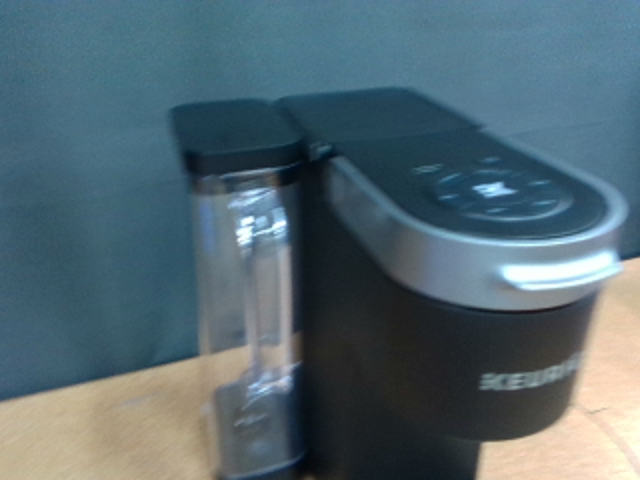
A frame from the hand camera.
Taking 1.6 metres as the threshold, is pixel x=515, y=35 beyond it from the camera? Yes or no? No
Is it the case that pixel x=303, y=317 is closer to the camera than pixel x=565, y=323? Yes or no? No
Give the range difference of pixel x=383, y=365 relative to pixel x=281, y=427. -0.170 metres
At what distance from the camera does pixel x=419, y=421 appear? 0.318 metres
